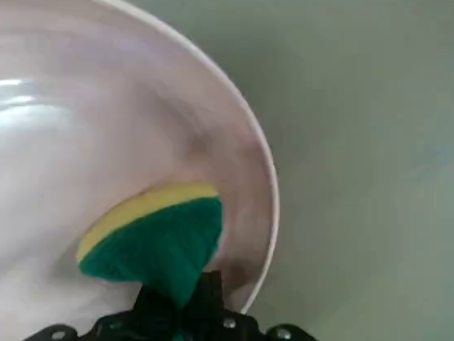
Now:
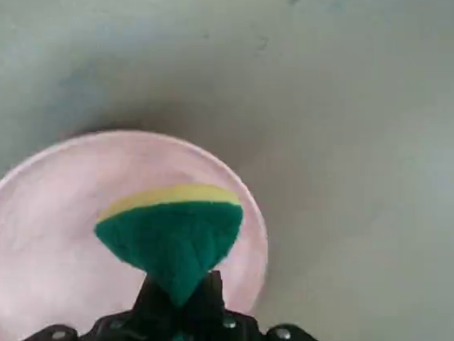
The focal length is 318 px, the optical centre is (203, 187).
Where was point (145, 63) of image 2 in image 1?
out of view
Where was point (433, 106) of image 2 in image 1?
out of view
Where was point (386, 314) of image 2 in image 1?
[433, 305]
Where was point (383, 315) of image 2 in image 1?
[429, 306]
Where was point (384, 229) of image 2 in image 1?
[440, 188]
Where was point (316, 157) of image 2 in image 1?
[353, 70]
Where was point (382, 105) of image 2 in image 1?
out of view
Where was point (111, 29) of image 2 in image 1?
out of view
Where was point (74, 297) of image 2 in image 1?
out of view
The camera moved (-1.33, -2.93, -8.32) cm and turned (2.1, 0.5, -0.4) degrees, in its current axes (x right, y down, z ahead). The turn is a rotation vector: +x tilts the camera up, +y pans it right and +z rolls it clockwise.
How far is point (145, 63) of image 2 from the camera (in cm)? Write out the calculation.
Same point in image 1: out of view, so can't triangulate
Depth ≈ 19.1 cm
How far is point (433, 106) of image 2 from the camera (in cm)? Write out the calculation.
Same point in image 1: out of view, so can't triangulate
Depth ≈ 25.3 cm
